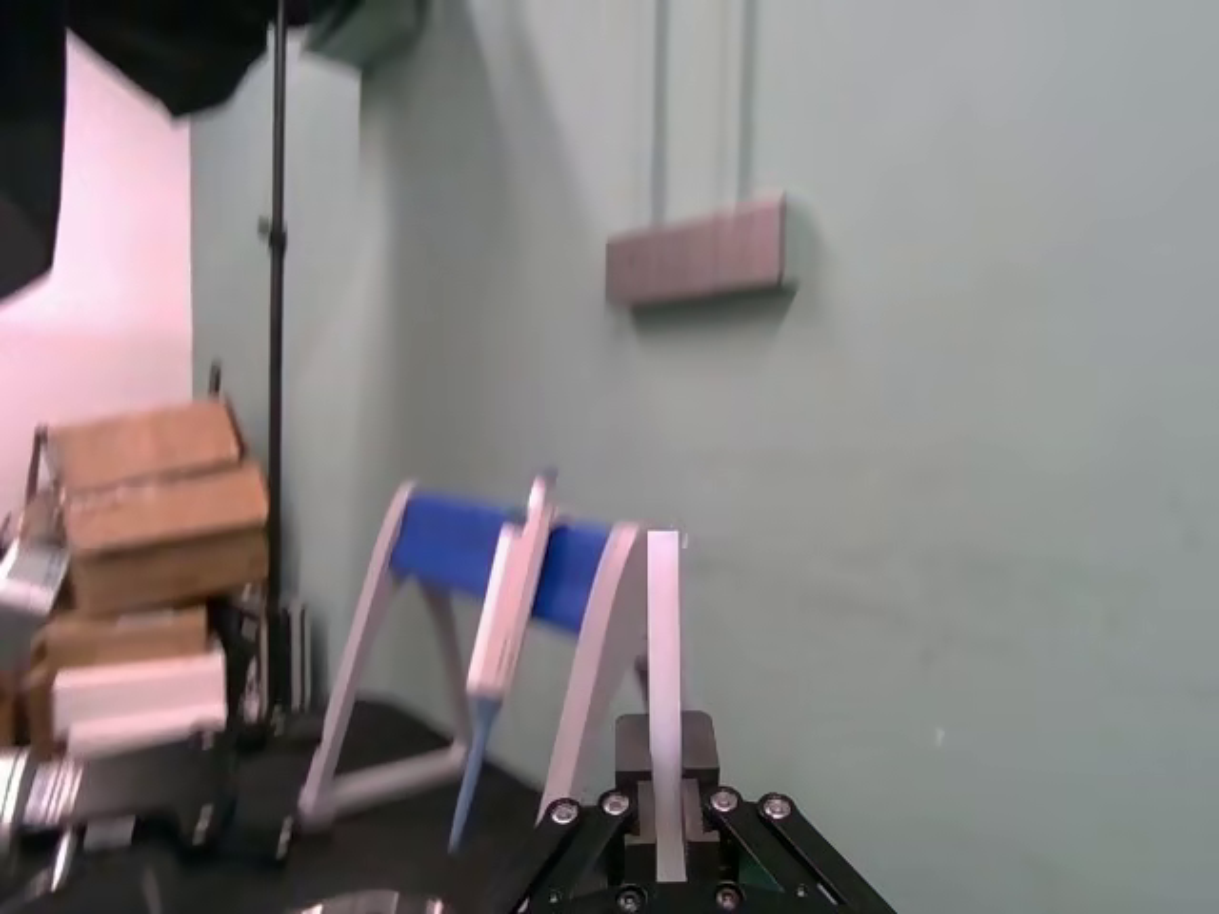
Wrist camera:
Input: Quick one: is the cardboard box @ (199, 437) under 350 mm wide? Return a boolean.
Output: true
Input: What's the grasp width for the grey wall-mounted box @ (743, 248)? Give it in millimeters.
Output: 90 mm
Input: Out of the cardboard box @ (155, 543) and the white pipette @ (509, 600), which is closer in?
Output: the white pipette
